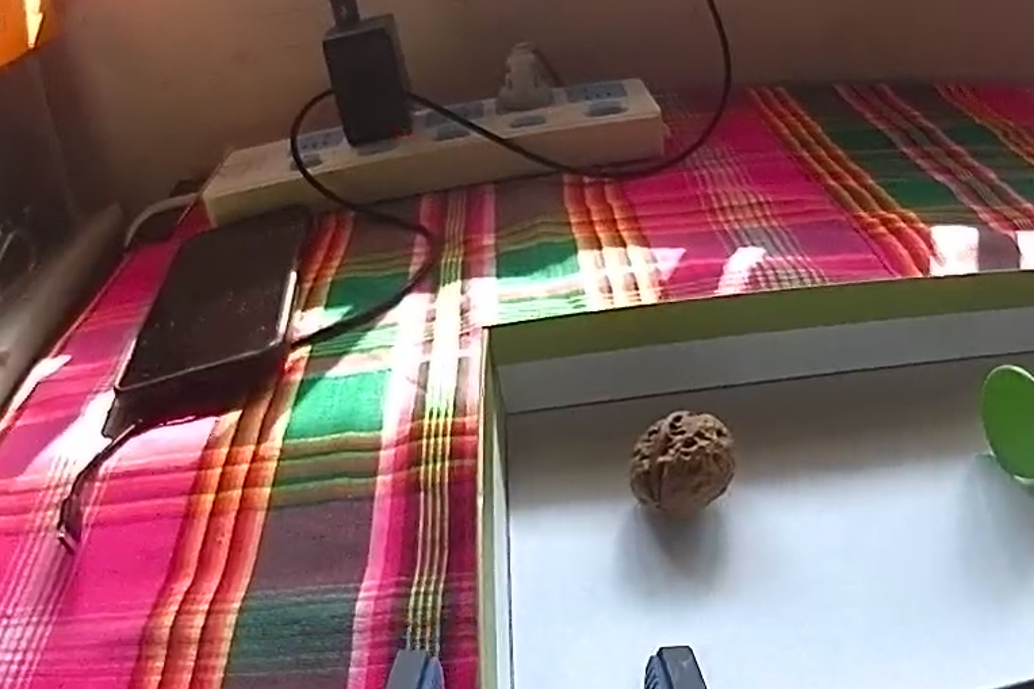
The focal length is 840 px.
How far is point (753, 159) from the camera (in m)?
0.415
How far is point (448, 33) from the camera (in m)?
0.484
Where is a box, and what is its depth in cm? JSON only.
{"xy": [881, 601], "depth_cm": 19.7}
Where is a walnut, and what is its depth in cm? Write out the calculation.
Position in the image: (686, 454)
Opposite edges: (631, 488), (731, 438)
Span in pixels = sqrt((731 - 631)^2 + (488 - 438)^2) = 112 px
Physical span: about 3.0 cm
Distance = focal length * physical span / span in pixels = 840 * 3.0 / 112 = 22.5 cm
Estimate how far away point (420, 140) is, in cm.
42.5
